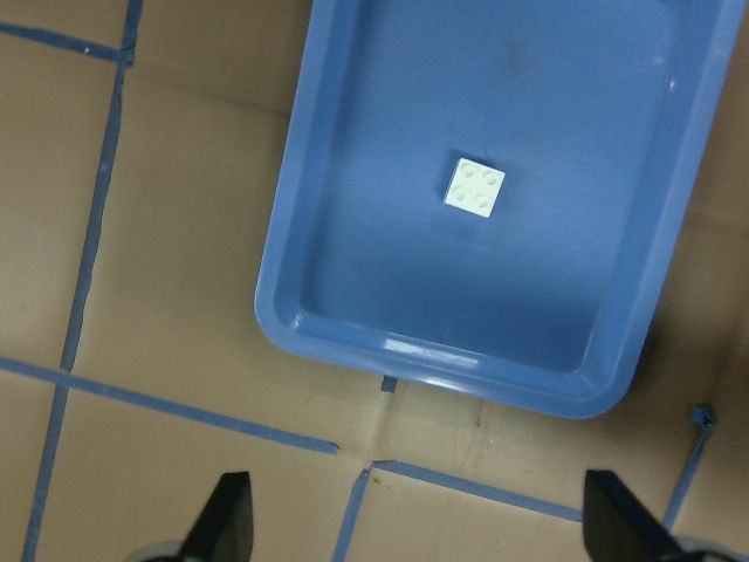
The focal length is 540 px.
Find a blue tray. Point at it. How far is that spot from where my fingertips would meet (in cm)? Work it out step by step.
Where the fingertips would meet: at (419, 477), depth ~ 16.0 cm
Blue tray: at (586, 98), depth ~ 37.7 cm
Ahead = object depth - fingertip depth = 37.7 - 16.0 = 21.7 cm
Right of the fingertips ~ 13.3 cm
Down from the fingertips ~ -18.6 cm
Straight-line distance = sqrt(ahead**2 + right**2 + down**2) = sqrt(21.7**2 + 13.3**2 + (-18.6)**2) = 31.5 cm
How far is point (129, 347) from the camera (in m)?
0.411
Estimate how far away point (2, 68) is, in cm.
38.4
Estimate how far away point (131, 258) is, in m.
0.401
